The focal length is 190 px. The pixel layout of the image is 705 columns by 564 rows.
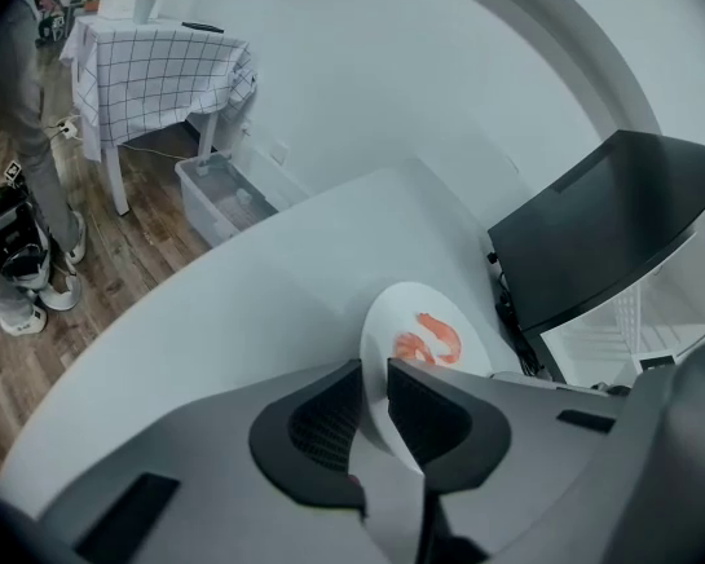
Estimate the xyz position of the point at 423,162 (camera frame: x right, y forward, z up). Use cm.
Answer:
(24.9, 59.4, 42.7)

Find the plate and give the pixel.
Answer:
[435,329]

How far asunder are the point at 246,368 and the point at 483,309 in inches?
11.91

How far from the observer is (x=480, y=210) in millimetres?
605

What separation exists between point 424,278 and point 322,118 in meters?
0.799

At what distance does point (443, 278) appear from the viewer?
238mm

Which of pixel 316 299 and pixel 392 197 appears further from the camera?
pixel 392 197

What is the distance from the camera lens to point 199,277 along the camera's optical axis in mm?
101

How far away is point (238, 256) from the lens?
0.118 m

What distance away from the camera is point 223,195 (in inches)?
37.80

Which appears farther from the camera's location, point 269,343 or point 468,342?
point 468,342

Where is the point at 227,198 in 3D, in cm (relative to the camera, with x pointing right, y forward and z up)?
(-72.4, 96.9, 46.0)

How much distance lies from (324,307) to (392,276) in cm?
8.1

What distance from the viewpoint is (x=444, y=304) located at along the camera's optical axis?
17.1 centimetres

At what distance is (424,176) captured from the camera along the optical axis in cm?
46.8

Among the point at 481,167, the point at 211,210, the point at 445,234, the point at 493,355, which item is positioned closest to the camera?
the point at 493,355

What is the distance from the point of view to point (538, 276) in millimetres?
226

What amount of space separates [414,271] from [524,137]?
677 mm
